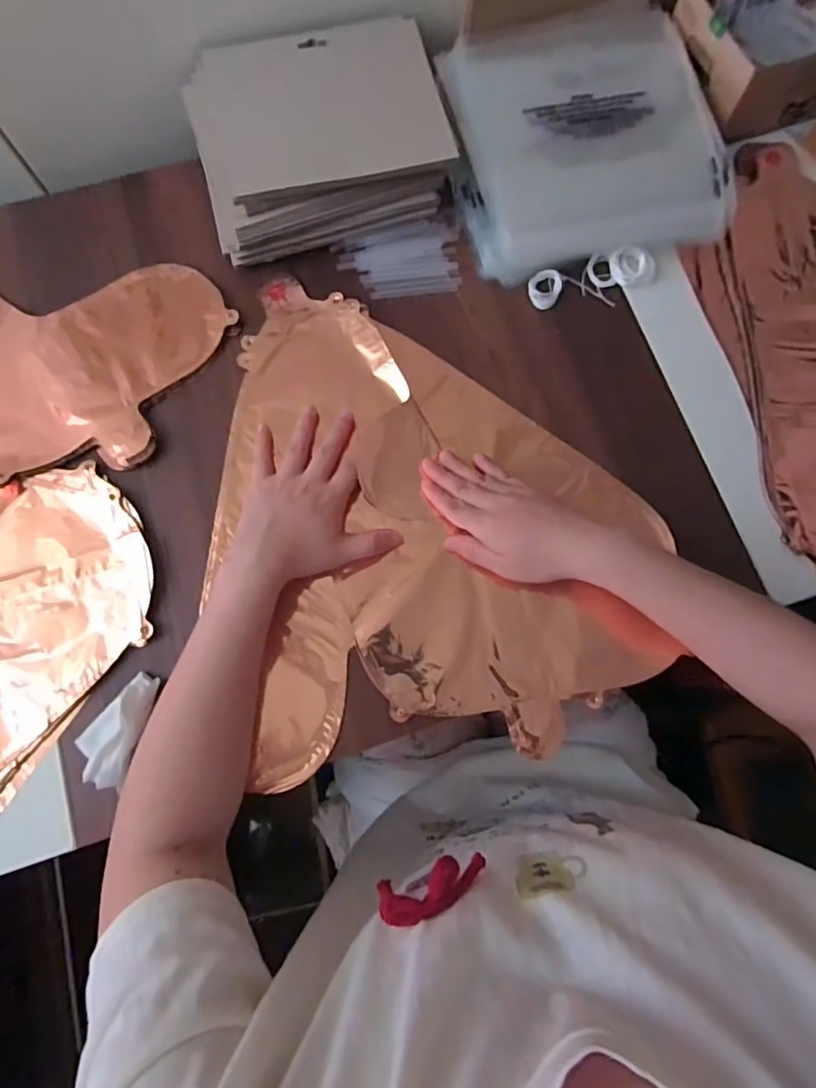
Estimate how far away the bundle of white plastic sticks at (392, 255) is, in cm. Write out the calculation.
Edges: (337, 267), (455, 252)
True span ≈ 10.8 cm
Span in pixels = √((455 - 337)² + (267 - 252)²) = 119 px
Focal length ≈ 530 px
Depth = focal length · true span / span in pixels = 530 · 10.8 / 119 = 48.1 cm
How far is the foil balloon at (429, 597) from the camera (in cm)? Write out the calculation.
Edges: (284, 278), (284, 792)
True span ≈ 42.8 cm
Span in pixels = 792 - 278 = 514 px
Depth = focal length · true span / span in pixels = 530 · 42.8 / 514 = 44.1 cm
